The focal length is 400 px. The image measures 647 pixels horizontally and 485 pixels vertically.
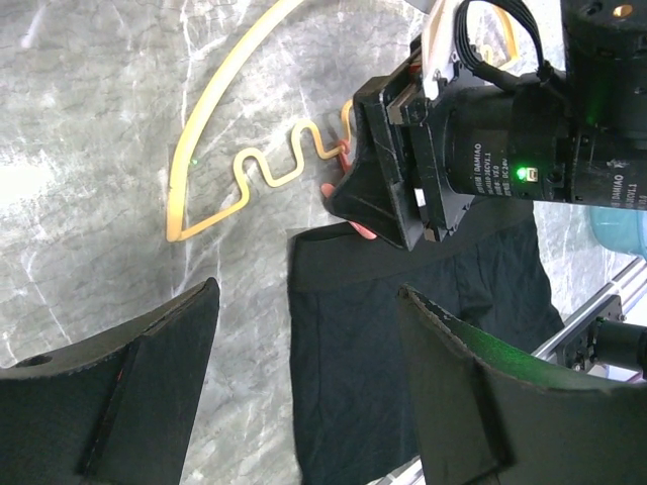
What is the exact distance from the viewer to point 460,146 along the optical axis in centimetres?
19.3

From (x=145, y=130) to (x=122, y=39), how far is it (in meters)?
0.050

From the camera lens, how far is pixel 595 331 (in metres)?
0.556

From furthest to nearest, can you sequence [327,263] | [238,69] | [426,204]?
1. [327,263]
2. [238,69]
3. [426,204]

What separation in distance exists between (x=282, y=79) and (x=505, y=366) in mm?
254

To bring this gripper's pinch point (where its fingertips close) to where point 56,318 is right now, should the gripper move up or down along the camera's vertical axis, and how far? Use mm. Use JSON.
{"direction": "down", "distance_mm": 21}

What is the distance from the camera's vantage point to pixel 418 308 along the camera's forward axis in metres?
0.118

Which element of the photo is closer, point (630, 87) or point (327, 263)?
point (630, 87)

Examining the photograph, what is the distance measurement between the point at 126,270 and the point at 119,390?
0.533 ft

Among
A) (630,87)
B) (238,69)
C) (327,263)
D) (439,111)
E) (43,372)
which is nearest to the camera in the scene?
(43,372)

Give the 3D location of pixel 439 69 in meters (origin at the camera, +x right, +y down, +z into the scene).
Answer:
(0.054, -0.082, 0.183)

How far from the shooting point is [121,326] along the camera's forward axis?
9.8 cm

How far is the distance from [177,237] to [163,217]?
0.57 inches

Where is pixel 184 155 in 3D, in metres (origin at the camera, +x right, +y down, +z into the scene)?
(-0.084, -0.055, 0.240)

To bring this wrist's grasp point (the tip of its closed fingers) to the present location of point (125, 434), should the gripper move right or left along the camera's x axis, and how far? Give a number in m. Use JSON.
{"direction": "left", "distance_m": 0.035}

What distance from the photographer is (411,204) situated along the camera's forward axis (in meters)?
0.226

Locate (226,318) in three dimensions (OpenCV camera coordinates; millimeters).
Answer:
(-62, 48, 259)

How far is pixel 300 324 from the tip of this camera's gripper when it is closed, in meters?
0.142

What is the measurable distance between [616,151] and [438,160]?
0.072 meters

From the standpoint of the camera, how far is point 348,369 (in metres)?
0.313

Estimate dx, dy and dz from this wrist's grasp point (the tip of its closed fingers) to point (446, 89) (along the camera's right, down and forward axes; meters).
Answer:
(0.065, -0.092, 0.039)

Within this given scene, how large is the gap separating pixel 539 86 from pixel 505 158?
34 millimetres

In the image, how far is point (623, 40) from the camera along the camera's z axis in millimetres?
108

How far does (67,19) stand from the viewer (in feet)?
0.669

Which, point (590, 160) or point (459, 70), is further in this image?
point (459, 70)

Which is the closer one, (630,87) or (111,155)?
(630,87)

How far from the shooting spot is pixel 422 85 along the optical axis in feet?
0.593
